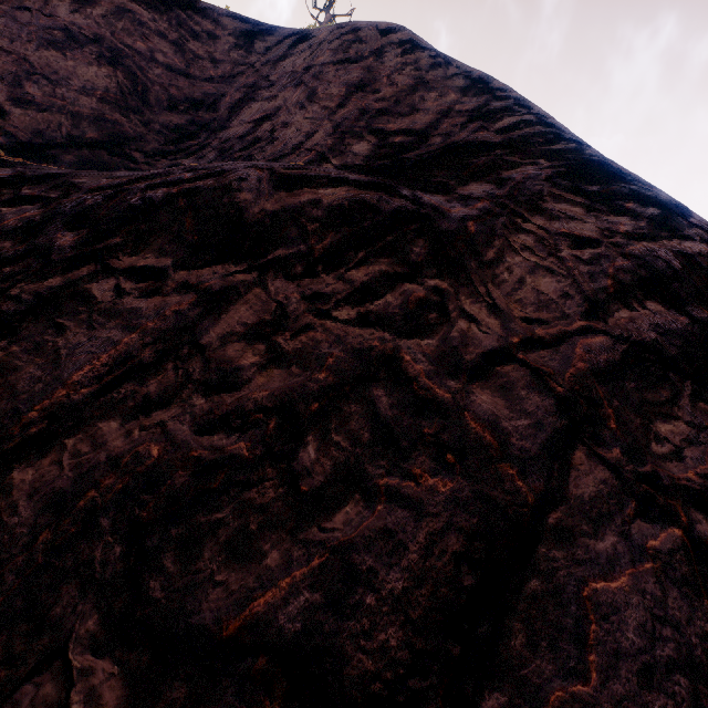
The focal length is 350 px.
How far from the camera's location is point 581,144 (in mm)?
4613

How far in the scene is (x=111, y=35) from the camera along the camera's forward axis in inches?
291

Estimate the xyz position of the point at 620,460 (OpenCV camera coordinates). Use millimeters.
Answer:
(1124, 451, 1496)

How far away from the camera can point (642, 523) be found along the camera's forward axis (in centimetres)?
133

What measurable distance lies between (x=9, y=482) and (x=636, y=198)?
15.4 ft

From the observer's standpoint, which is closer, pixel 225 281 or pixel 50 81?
pixel 225 281

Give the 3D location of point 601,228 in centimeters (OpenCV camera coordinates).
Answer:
(191, -97, 273)

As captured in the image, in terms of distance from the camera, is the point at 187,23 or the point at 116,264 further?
the point at 187,23

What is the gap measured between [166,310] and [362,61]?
7408 millimetres

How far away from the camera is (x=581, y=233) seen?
2.65 m

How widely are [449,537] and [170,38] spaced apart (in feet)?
37.1

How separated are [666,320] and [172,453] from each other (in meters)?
2.75

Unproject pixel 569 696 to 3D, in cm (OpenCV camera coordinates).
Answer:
(59, 94, 97)

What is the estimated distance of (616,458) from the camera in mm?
1501

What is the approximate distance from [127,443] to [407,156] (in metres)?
5.05

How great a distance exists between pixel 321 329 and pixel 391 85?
6.58 m

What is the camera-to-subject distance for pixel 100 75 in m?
7.01

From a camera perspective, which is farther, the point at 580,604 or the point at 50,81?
the point at 50,81

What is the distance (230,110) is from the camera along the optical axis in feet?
24.3

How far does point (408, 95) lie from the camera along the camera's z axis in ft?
20.5

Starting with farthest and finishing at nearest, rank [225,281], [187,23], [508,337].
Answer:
[187,23], [225,281], [508,337]

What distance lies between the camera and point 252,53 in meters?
8.48

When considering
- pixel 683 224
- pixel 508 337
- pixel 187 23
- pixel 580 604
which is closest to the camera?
pixel 580 604
